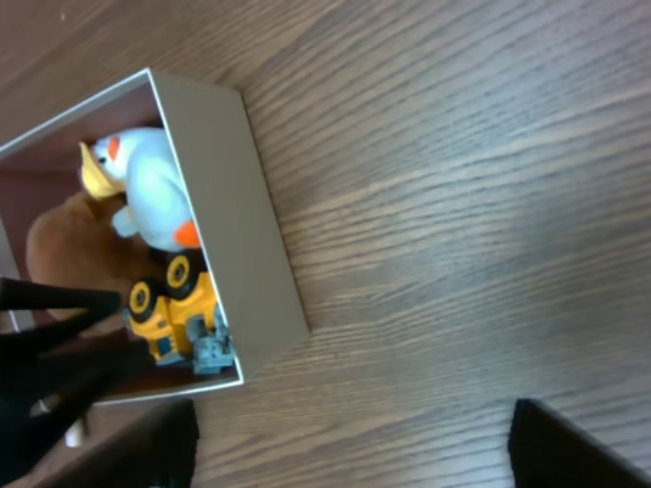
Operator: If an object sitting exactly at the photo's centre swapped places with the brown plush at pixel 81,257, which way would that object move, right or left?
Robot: left
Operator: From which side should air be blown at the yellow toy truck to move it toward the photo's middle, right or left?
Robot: left
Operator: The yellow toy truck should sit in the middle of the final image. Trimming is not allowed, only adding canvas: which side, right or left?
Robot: left
